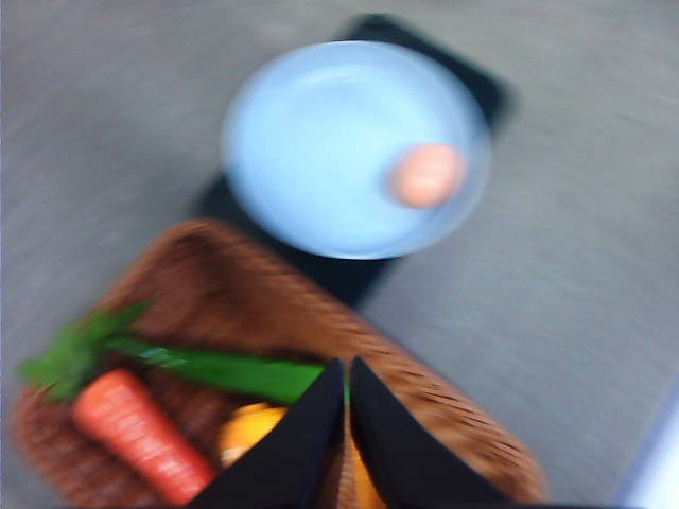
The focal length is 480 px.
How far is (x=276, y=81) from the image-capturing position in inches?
17.19

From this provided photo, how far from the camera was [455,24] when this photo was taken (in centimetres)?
47.6

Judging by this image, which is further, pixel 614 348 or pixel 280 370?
pixel 614 348

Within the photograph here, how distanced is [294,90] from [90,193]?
0.206m

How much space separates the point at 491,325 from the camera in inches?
15.07

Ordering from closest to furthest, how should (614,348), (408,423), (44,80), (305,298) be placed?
(408,423)
(305,298)
(614,348)
(44,80)

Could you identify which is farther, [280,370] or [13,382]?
[13,382]

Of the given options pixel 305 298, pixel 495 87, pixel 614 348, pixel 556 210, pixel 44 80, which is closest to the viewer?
pixel 305 298

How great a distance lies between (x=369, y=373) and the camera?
0.380ft

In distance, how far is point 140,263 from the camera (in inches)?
13.54

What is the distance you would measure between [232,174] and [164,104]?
0.105m

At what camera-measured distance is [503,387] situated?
1.206 ft

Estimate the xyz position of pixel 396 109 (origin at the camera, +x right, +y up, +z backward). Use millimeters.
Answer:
(39, 132, -441)

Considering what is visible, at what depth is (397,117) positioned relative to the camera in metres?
0.439

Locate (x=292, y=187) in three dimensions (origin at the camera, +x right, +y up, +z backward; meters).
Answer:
(-0.053, 0.058, -0.418)

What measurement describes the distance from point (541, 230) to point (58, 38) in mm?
509

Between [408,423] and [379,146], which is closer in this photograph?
[408,423]

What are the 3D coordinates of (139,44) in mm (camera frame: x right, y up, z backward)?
(-215, 211, -487)

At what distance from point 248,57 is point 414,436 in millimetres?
464

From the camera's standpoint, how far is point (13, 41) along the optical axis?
0.497 metres

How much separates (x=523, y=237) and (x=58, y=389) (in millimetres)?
362

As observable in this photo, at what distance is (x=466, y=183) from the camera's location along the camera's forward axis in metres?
0.420

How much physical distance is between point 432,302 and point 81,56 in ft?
1.389
